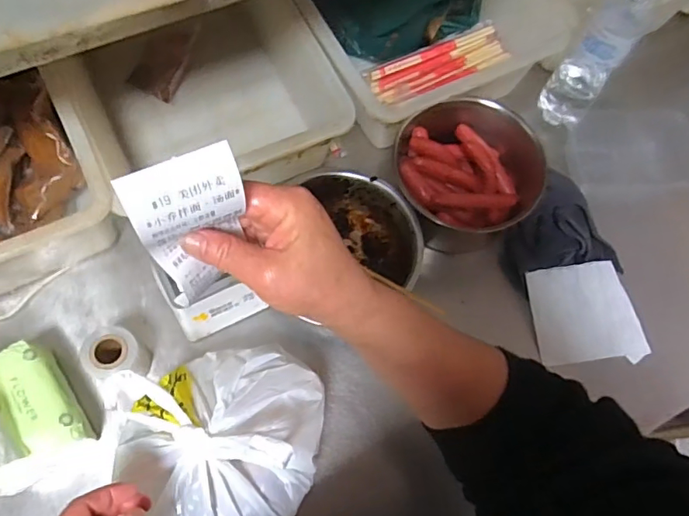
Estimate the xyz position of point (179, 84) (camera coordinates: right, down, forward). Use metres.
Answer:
(-0.219, -0.231, 0.706)

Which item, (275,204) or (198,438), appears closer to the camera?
(275,204)

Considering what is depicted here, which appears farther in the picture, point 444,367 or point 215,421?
point 215,421

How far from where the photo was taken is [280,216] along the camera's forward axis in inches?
11.43

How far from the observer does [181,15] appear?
0.410 meters

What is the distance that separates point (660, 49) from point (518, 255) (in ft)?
1.818

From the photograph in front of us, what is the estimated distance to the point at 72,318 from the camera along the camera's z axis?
0.580 m

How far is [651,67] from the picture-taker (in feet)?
2.939

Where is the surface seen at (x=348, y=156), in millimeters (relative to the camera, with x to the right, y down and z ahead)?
(7, -132, 682)

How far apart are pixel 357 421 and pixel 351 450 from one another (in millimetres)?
31

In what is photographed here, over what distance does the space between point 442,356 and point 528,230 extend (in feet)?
1.134

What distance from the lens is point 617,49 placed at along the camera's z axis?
0.579 metres

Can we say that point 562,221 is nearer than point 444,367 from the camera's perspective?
No

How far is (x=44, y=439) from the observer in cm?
47.3

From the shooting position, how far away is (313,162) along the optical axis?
0.644 m

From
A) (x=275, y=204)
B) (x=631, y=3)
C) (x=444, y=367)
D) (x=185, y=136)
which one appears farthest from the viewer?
(x=185, y=136)

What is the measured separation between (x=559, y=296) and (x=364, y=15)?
439 millimetres

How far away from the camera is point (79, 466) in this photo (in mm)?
524

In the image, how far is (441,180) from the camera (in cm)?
62.7

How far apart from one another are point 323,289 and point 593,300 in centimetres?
43.5

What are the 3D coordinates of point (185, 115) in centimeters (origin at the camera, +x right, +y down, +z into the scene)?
(-20.7, -18.6, 69.1)

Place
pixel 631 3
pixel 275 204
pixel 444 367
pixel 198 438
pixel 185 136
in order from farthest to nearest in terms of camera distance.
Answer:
pixel 185 136, pixel 631 3, pixel 198 438, pixel 444 367, pixel 275 204

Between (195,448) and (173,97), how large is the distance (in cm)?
47.3
